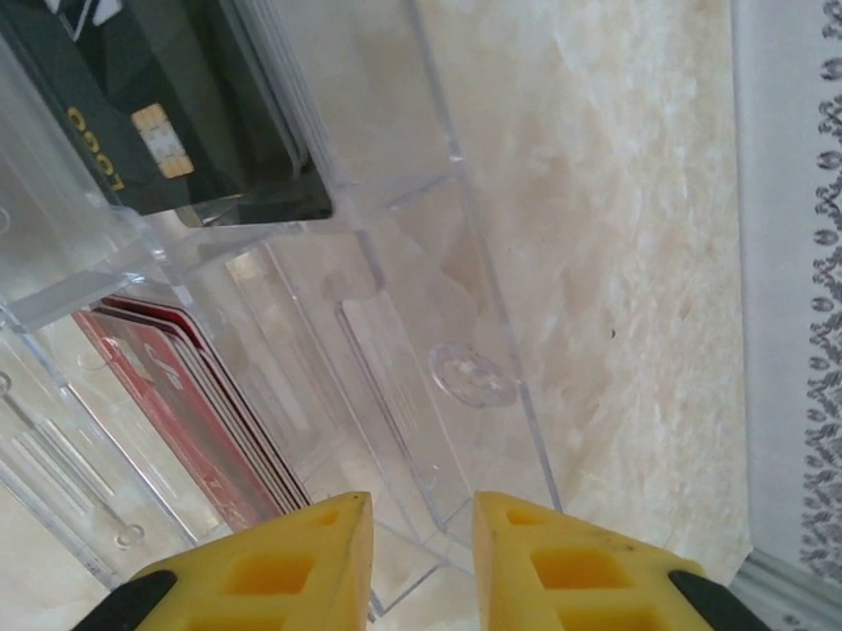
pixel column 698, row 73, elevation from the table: 0.0 centimeters
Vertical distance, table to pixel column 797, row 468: 3.0 centimeters
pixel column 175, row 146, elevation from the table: 7.5 centimeters
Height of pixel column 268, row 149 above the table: 9.3 centimeters
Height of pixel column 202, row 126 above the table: 8.3 centimeters
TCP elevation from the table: 10.3 centimeters
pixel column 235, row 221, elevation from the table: 7.6 centimeters
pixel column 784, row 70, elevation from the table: 1.6 centimeters
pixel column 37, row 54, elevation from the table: 5.6 centimeters
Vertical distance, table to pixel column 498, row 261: 0.0 centimeters
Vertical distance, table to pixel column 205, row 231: 6.6 centimeters
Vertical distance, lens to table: 16.7 centimeters
